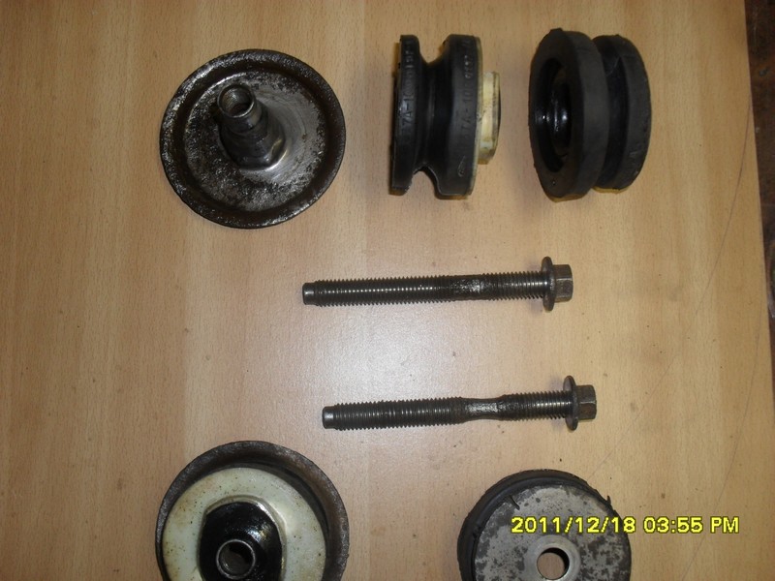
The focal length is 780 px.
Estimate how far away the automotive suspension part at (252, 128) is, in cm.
33.7
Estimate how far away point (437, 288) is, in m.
0.330
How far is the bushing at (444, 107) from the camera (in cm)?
32.7
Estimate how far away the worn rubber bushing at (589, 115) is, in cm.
32.7
